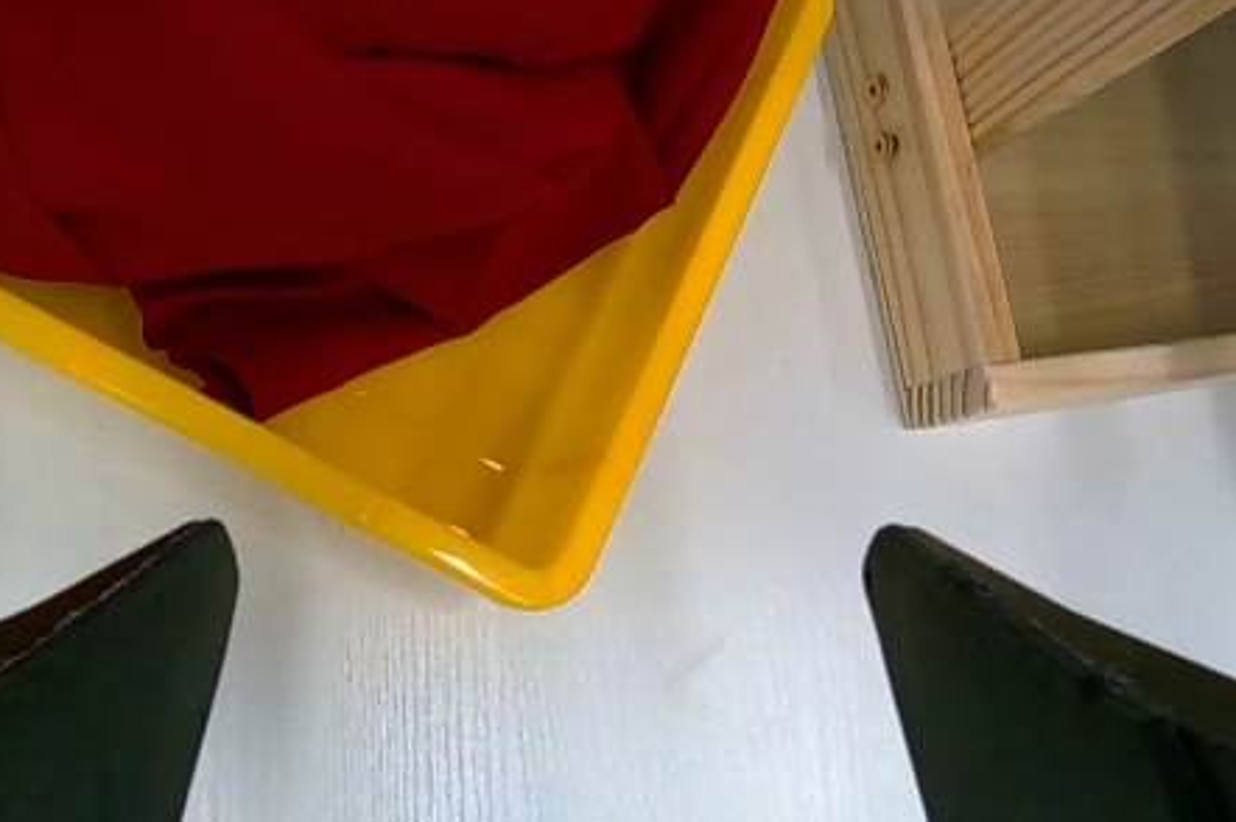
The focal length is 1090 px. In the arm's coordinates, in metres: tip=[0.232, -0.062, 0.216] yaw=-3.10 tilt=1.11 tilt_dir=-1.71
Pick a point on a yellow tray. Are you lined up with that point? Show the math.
Yellow tray: at (485, 454)
Spot straight below the gripper: (335, 594)
Offset right in the image ≈ 0.046 m
Offset up in the image ≈ 0.047 m
Image right, in the arm's axes = (cos(yaw), sin(yaw)) = (cos(-3.10), sin(-3.10)) = (-0.999, -0.042)
Image up, in the arm's axes = (-sin(yaw), cos(yaw)) = (0.042, -0.999)
Move = offset right · image right + offset up · image up = 0.046 · (-0.999, -0.042) + 0.047 · (0.042, -0.999) = (-0.044, -0.049) m
New position = tip + move = (0.232, -0.062) + (-0.044, -0.049) = (0.188, -0.111) m
Distance to move = √((-0.044)² + (-0.049)²) = 0.066 m
Lined up (within 0.02 m)? 0.066 ≥ 0.02, so no
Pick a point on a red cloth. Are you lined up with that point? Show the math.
Red cloth: at (297, 29)
Spot straight below the gripper: (335, 594)
Offset right in the image ≈ -0.032 m
Offset up in the image ≈ 0.129 m
Image right, in the arm's axes = (cos(yaw), sin(yaw)) = (cos(-3.10), sin(-3.10)) = (-0.999, -0.042)
Image up, in the arm's axes = (-sin(yaw), cos(yaw)) = (0.042, -0.999)
Move = offset right · image right + offset up · image up = -0.032 · (-0.999, -0.042) + 0.129 · (0.042, -0.999) = (0.037, -0.128) m
New position = tip + move = (0.232, -0.062) + (0.037, -0.128) = (0.269, -0.190) m
Distance to move = √(0.037² + (-0.128)²) = 0.133 m
Lined up (within 0.02 m)? 0.133 ≥ 0.02, so no
